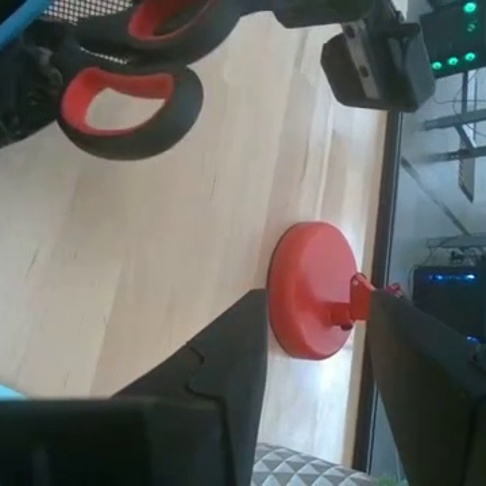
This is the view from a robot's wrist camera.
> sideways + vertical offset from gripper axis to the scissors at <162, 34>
54 millimetres to the left; 71 millimetres up
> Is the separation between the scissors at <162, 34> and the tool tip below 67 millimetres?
No
